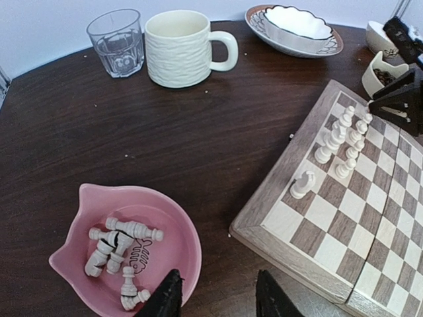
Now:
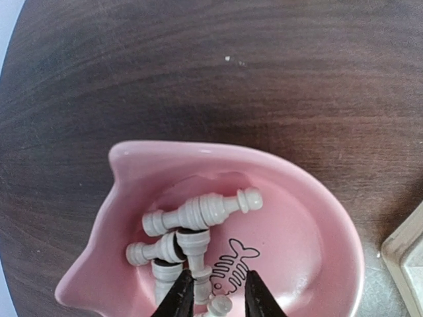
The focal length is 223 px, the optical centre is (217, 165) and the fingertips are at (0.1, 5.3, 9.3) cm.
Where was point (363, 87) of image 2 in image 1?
[195, 152]
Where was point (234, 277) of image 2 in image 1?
[142, 258]
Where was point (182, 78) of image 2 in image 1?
[105, 168]
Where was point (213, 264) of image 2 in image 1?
[130, 254]
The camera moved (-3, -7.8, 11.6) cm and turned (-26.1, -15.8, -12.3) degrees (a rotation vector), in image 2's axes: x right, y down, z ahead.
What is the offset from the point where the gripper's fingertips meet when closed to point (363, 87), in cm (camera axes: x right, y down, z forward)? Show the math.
In image 1: (195, 152)
Lens distortion: too large to triangulate
Depth by eye ≈ 10.9 cm
Right of the camera ≈ 8.8 cm
Down from the camera ≈ -4.7 cm
From the fingertips = (right, down, depth) - fingertips = (8.8, -4.7, 10.9) - (0.1, 5.3, 9.3) = (8.7, -10.0, 1.6) cm
Between the fingers? no
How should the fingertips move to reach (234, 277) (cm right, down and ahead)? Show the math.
In image 1: (142, 258)
Lens distortion: noticeable, but triangulation still works here
Corrected for the turn = (142, 258) rotated by (26.1, 15.8, 12.3) degrees = (204, 140)
Shift in y = 140 - 277 = -137 px
Pixels from centre = 140 - 165 = -25 px
Depth = (focal length · move down - pixels from centre · move ahead) / shift = (223 · (-7.8) - (-25) · 11.6) / (-137) = (-1739.4 - (-290)) / (-137) = -1449.4 / (-137) = 10.6 cm
Right of the camera ≈ 0.9 cm
Down from the camera ≈ 5.8 cm
From the fingertips = (right, down, depth) - fingertips = (0.9, 5.8, 10.6) - (0.1, 5.3, 9.3) = (0.8, 0.5, 1.3) cm
Between the fingers? maybe
